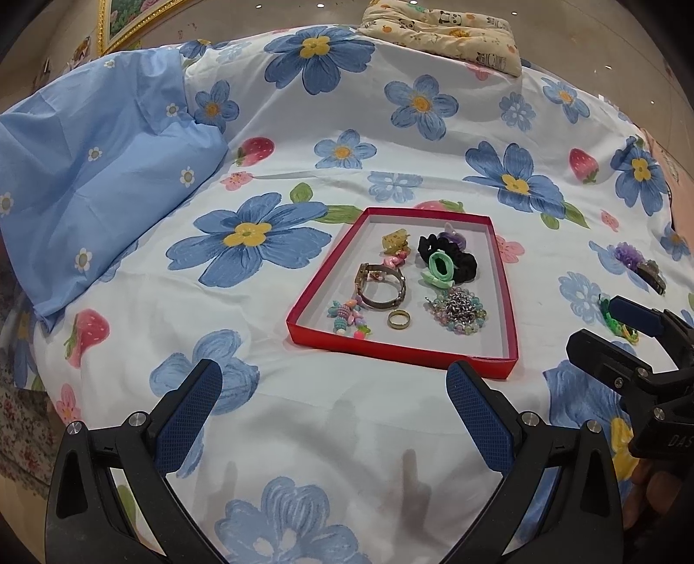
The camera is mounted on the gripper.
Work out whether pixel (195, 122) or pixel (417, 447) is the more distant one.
Pixel (195, 122) is further.
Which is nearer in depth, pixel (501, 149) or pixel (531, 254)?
Pixel (531, 254), by the look of it.
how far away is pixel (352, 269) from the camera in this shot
Approximately 34.4 centimetres.
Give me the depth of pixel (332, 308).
The camera is 28.6 centimetres from pixel (332, 308).
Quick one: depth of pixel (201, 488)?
It's about 12.7 centimetres away.
